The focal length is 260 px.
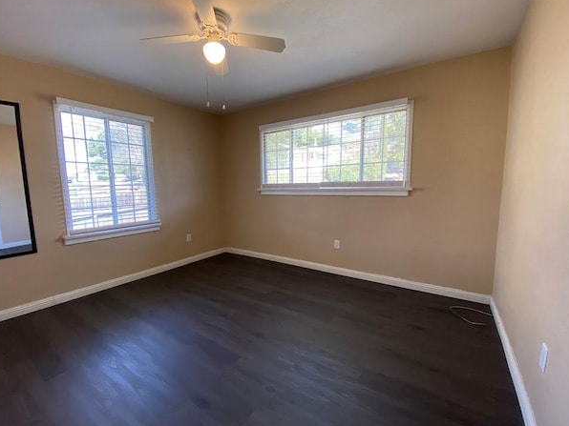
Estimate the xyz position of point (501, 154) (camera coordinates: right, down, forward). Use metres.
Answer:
(2.01, -0.54, 2.51)

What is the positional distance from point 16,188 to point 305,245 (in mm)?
3282

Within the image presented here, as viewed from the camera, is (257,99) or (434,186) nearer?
(434,186)

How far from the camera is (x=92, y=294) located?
298 cm

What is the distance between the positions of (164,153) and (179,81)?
1.10 metres

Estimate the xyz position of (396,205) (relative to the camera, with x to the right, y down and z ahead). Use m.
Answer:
(1.29, -0.09, 3.08)

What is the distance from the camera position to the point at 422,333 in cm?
220

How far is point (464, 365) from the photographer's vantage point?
1.82 metres

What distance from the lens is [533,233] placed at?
1555 millimetres

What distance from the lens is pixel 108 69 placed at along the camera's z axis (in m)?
2.67

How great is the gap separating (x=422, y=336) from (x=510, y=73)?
243 cm

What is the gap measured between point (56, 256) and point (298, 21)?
10.7 feet

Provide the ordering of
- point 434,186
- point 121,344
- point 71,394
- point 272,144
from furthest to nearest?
1. point 272,144
2. point 434,186
3. point 121,344
4. point 71,394

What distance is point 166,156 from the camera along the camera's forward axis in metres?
3.74

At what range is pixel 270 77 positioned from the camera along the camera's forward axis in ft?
9.86

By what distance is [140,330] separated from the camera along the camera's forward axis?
2246 millimetres

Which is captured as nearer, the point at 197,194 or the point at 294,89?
the point at 294,89

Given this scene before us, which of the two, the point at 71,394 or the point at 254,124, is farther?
the point at 254,124

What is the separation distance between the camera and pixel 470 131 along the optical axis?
2.62 metres

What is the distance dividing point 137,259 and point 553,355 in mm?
3888

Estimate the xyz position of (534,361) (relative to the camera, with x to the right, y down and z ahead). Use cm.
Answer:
(129, 77, 140)

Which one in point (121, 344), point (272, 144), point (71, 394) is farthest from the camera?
point (272, 144)

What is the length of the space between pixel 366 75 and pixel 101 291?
3969mm
